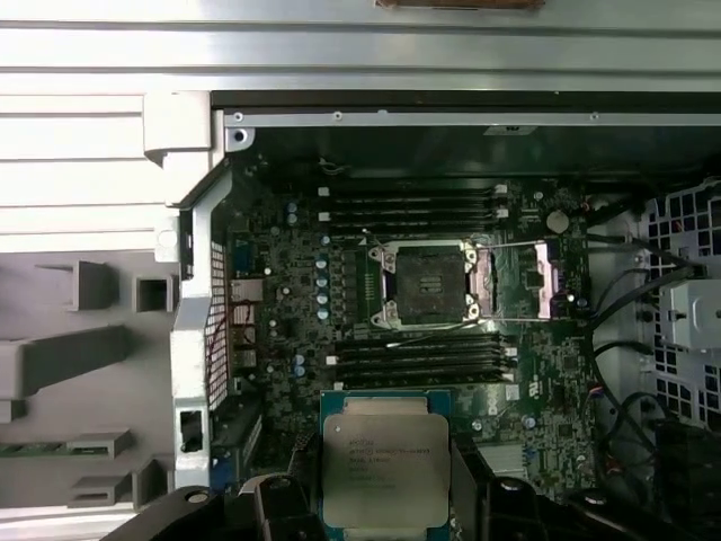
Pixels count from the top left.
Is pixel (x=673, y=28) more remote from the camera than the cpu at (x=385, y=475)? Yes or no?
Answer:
Yes
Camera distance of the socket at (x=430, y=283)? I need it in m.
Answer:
0.377 m
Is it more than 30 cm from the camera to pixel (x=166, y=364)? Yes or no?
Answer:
Yes
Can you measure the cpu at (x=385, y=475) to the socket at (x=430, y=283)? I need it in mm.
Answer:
241 mm
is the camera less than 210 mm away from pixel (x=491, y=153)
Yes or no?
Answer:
No
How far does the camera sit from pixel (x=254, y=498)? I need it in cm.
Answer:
10.9 cm
